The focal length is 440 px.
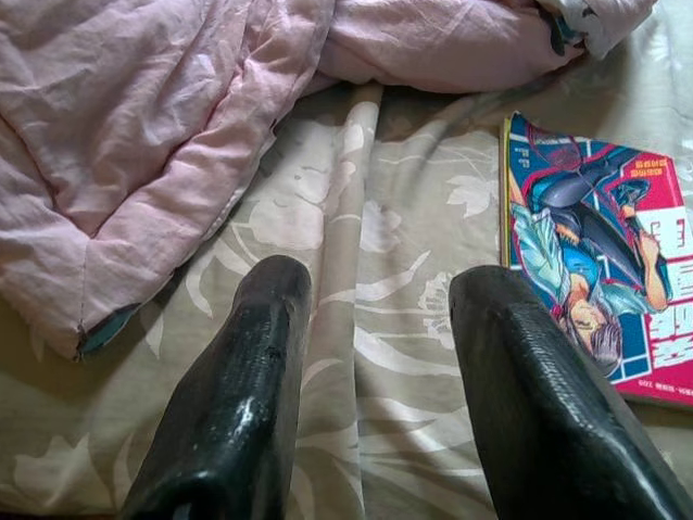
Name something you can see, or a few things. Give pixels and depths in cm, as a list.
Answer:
- pink duvet (139, 140): 25.1 cm
- book (596, 260): 30.2 cm

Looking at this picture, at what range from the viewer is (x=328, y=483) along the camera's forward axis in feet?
0.79

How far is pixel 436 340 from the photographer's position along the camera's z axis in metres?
0.27

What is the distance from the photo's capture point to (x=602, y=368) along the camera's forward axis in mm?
264

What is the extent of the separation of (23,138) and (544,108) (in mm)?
375

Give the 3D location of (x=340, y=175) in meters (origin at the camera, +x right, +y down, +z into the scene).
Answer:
(-0.004, -0.058, 0.298)

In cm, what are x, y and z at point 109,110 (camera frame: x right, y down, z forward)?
(-13.2, -8.3, 24.1)

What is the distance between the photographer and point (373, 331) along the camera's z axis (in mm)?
270

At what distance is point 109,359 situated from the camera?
0.25 metres

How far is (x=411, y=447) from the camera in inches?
9.70

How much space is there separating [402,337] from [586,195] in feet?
0.61

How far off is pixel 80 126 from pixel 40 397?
0.488ft

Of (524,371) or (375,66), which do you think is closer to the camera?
(524,371)

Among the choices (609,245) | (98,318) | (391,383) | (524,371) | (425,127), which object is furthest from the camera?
(425,127)

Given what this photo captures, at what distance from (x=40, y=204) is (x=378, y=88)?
0.24 meters

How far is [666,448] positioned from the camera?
261 millimetres

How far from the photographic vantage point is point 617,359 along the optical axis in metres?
0.27

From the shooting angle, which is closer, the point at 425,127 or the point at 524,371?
the point at 524,371
